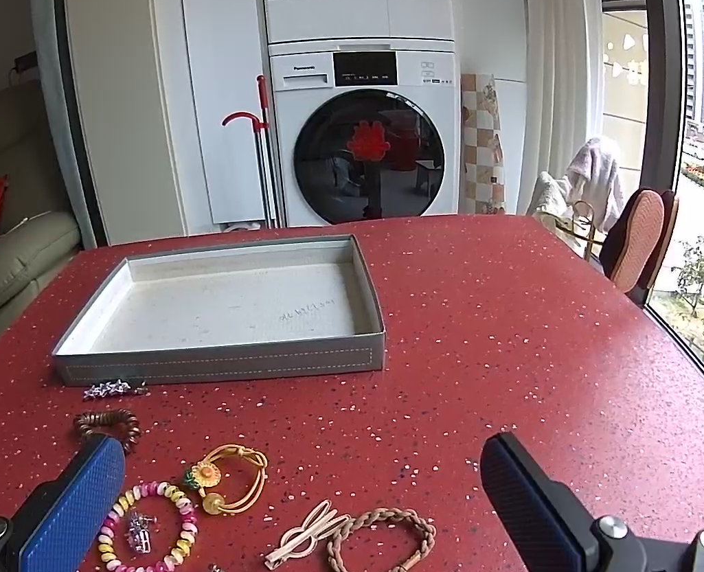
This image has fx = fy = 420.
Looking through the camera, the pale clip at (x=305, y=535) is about 20.6 centimeters away.
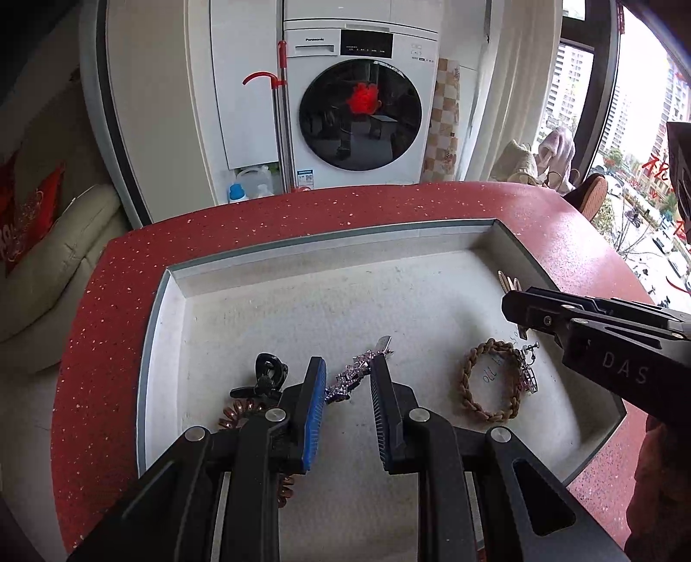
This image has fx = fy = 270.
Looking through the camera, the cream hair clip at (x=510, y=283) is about 16.4 centimeters away.
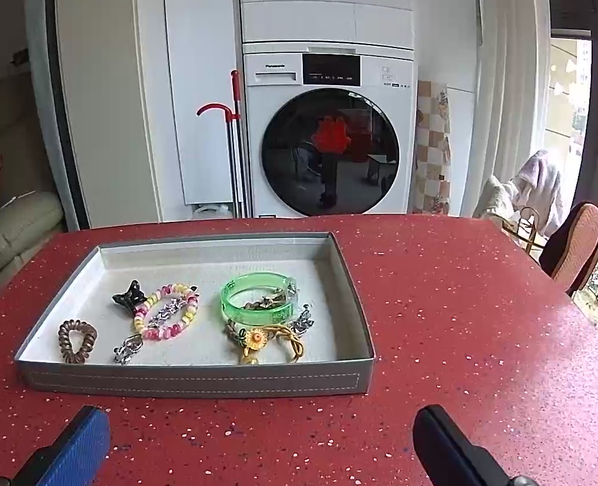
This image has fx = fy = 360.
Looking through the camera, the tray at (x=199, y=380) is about 23.1 centimeters away.
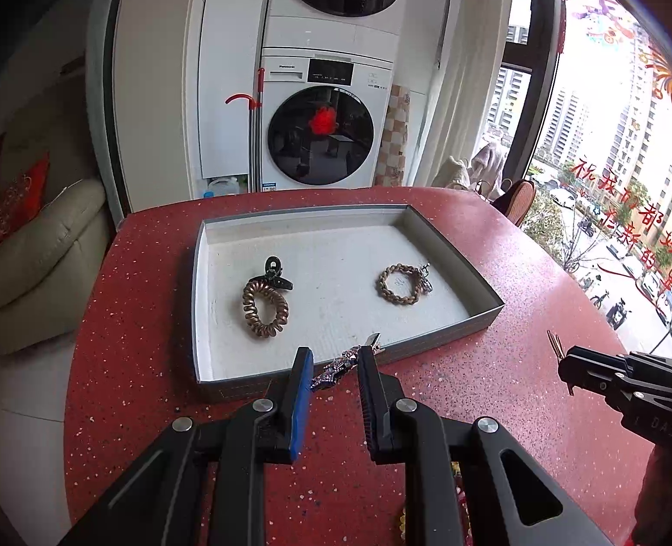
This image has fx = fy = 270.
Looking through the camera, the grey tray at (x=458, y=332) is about 22.8 centimeters away.
